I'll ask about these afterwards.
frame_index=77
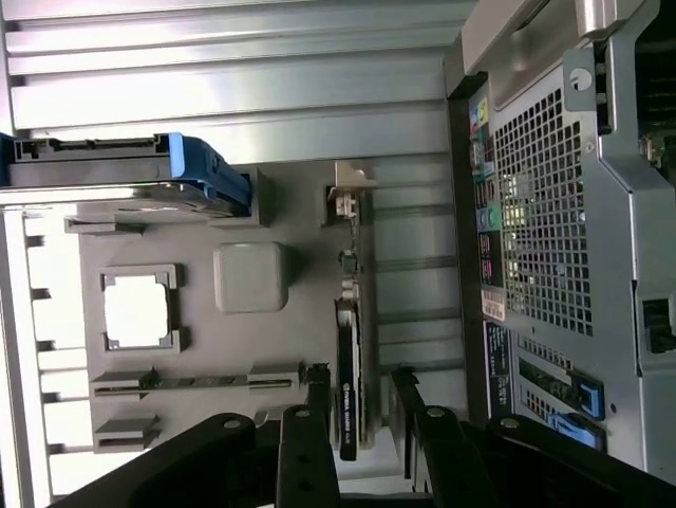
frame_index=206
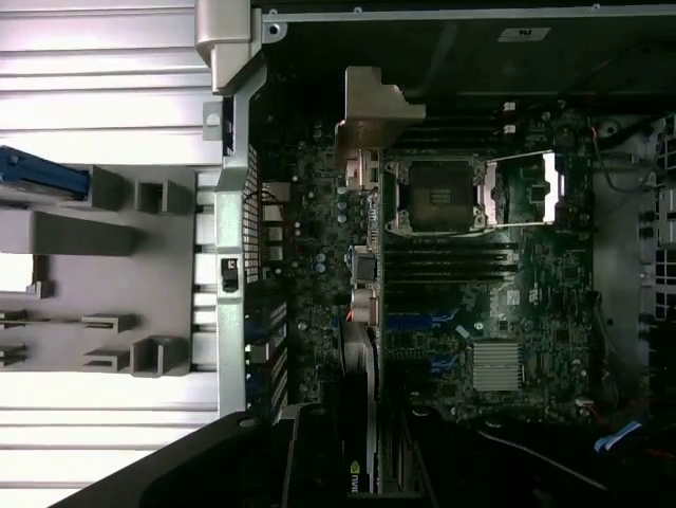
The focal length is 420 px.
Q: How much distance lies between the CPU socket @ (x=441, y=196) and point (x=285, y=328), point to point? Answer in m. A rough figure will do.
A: approximately 0.19 meters
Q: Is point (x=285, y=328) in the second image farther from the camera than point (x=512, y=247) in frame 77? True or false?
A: true
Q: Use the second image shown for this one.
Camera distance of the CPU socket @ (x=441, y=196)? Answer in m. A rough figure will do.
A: approximately 0.39 meters
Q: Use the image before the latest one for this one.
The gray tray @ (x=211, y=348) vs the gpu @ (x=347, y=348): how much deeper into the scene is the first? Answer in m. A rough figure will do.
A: approximately 0.07 meters
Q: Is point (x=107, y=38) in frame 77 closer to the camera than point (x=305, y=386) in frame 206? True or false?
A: true
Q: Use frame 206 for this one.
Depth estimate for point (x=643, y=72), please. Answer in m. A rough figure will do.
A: approximately 0.33 meters
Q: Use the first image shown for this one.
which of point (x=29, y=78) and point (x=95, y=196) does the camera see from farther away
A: point (x=29, y=78)
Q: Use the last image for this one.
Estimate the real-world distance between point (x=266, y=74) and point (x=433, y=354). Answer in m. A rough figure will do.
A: approximately 0.28 meters
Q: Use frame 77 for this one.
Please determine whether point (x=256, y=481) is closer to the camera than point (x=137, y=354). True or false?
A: true
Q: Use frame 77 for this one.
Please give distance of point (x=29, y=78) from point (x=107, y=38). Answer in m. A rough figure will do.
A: approximately 0.07 meters
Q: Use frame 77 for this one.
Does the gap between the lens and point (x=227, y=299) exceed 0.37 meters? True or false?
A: false
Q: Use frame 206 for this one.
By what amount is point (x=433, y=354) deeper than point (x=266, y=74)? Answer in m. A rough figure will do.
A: approximately 0.13 meters
